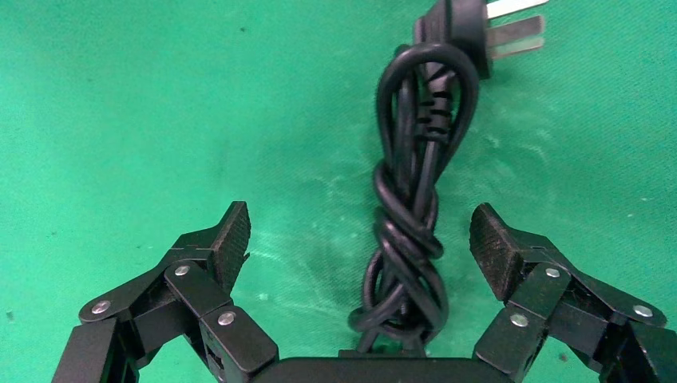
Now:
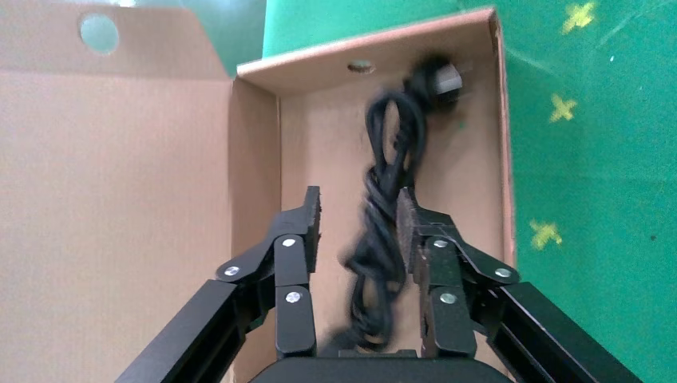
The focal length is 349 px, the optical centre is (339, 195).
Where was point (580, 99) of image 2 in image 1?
out of view
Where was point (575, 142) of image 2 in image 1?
out of view
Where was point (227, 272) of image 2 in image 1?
on the gripper
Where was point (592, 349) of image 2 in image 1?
on the gripper
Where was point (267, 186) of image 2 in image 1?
out of view
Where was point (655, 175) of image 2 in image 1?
out of view
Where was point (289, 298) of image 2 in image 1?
on the gripper
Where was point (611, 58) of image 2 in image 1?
out of view
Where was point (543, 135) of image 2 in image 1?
out of view
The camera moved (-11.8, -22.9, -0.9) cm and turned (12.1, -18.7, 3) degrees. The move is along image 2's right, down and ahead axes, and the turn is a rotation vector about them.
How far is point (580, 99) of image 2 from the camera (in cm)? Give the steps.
Match in image 1: out of view, so can't triangulate
Depth: about 18.9 cm
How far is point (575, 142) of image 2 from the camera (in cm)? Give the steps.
Match in image 1: out of view, so can't triangulate
Depth: about 18.9 cm
